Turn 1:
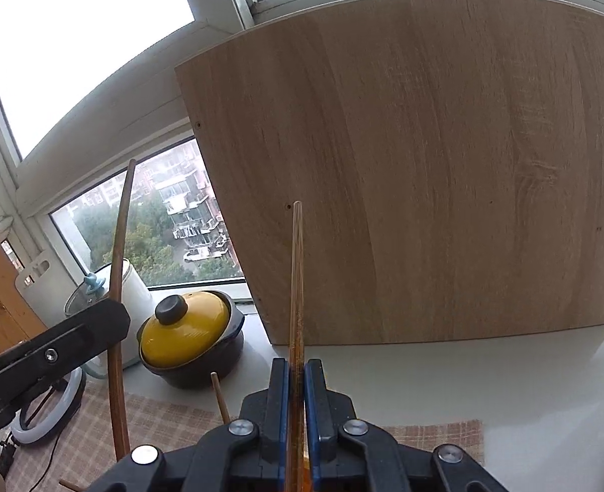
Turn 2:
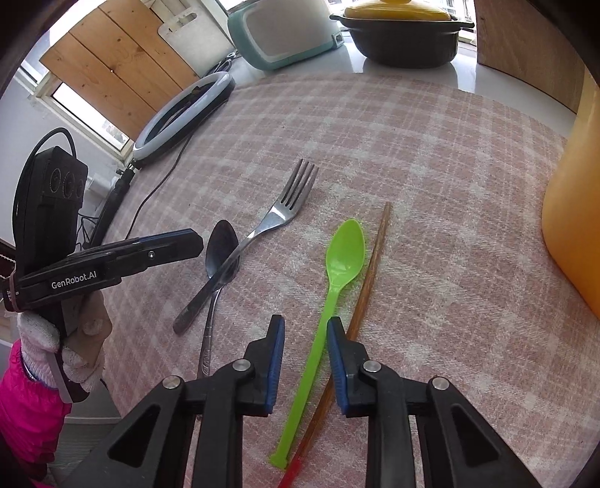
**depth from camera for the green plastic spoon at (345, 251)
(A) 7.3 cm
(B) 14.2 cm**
B

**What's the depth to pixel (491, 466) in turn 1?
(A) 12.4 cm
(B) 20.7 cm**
B

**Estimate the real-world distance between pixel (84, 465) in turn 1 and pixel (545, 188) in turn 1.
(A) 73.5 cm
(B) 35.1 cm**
A

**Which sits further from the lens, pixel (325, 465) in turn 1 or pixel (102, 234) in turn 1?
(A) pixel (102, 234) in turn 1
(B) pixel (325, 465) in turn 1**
A

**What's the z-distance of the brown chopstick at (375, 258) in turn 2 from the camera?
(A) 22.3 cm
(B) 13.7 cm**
B

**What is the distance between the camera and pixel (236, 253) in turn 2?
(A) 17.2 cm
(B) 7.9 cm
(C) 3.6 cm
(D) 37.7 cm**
A

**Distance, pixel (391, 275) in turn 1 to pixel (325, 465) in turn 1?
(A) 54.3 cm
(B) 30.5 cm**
B

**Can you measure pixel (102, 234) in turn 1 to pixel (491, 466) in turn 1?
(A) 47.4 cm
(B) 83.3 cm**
B

